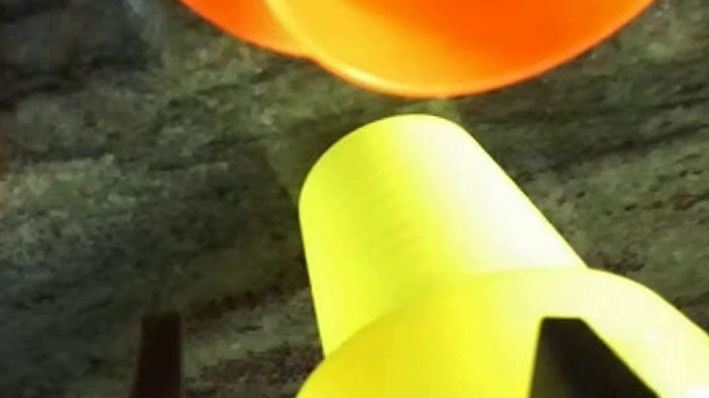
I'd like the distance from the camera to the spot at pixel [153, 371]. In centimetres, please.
approx. 13.8 centimetres
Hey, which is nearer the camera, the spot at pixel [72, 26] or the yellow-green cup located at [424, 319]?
the yellow-green cup located at [424, 319]
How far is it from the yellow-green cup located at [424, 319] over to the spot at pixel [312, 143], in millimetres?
approx. 100 millimetres
